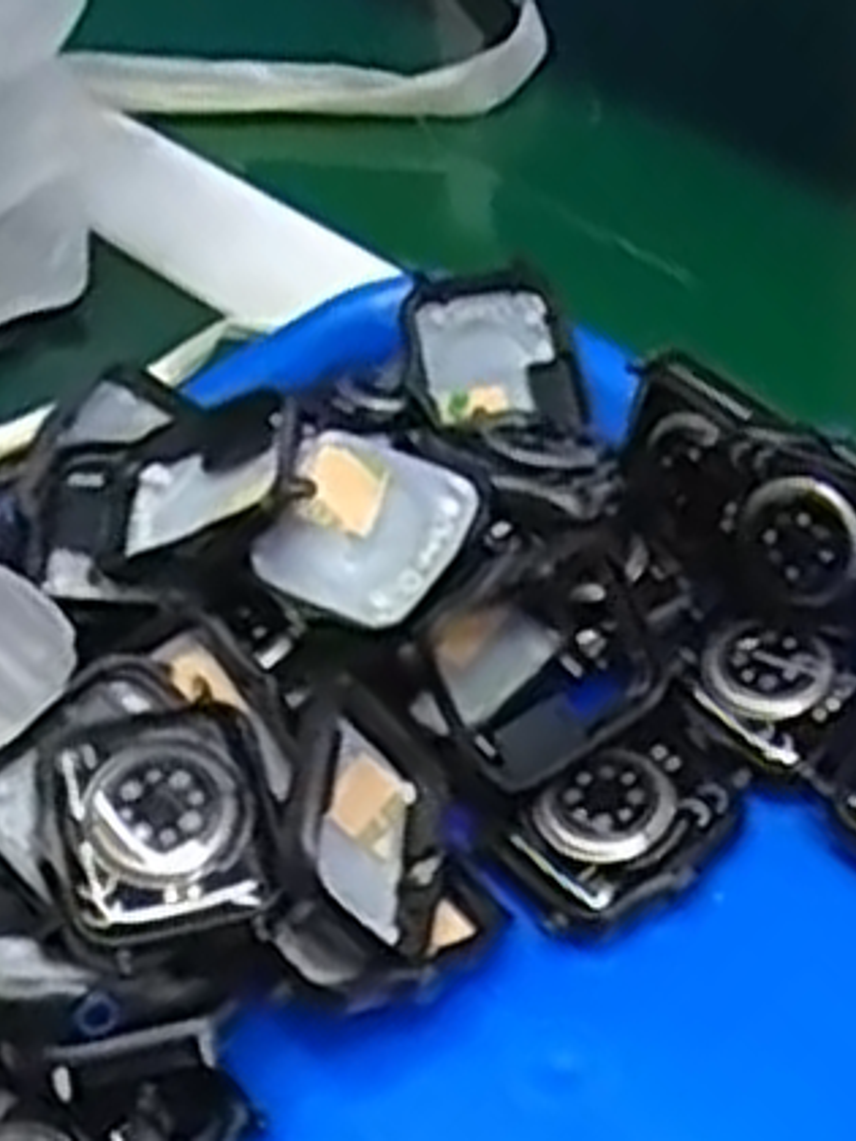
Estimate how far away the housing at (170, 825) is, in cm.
30.7
